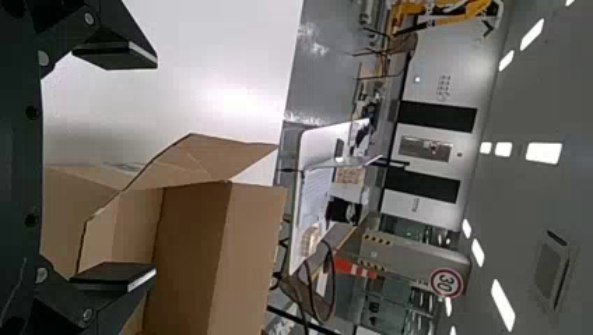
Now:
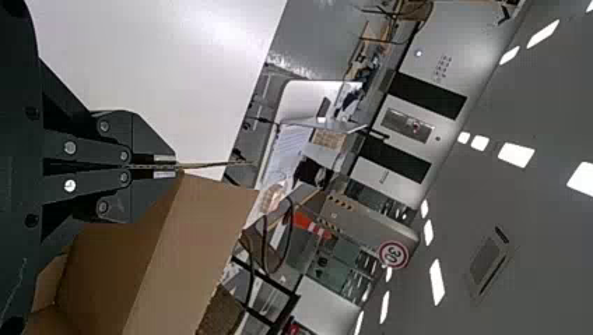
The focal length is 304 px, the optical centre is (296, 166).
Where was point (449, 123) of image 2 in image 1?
[467, 137]
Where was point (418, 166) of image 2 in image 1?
[448, 186]
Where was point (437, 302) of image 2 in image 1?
[509, 328]
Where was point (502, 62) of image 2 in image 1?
[501, 68]
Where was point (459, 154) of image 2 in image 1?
[486, 165]
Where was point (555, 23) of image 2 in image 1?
[541, 21]
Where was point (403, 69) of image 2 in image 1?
[406, 96]
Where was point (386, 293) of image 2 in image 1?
[452, 330]
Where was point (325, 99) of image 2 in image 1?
[338, 141]
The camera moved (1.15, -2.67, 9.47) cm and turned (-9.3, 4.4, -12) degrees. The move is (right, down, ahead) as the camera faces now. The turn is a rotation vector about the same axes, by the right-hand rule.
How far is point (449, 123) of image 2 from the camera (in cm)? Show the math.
In image 1: (467, 137)
Lens distortion: small
With the camera's turn undone = (467, 137) rotated by (9.3, -4.4, 12) degrees = (448, 122)
Disparity in x = 448 - 449 = -1 px, too small to triangulate
Depth ~ 898.9 cm
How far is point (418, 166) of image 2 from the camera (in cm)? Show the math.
In image 1: (448, 186)
Lens distortion: small
With the camera's turn undone = (448, 186) rotated by (9.3, -4.4, 12) degrees = (417, 165)
Disparity in x = 417 - 418 = -1 px, too small to triangulate
Depth ~ 945.1 cm
